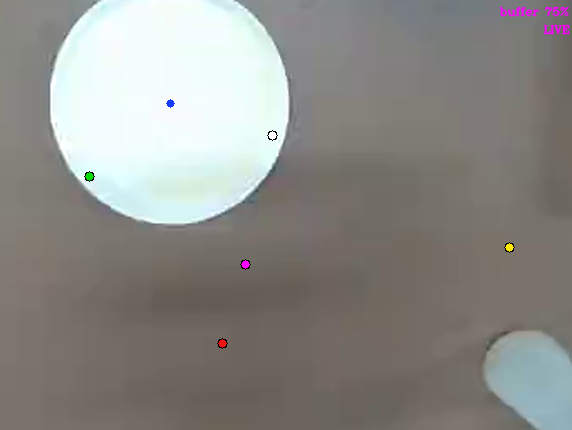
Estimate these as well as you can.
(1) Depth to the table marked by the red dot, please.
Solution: 574 millimetres
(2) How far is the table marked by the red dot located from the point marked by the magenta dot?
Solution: 77 millimetres
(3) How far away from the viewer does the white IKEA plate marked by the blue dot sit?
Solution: 517 millimetres
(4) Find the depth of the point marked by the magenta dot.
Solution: 559 millimetres
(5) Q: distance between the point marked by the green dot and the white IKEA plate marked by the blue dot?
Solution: 87 millimetres
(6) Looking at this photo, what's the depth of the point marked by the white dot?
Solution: 515 millimetres
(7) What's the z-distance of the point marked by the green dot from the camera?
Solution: 508 millimetres
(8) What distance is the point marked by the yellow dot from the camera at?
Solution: 581 millimetres
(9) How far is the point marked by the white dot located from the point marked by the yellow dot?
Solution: 231 millimetres
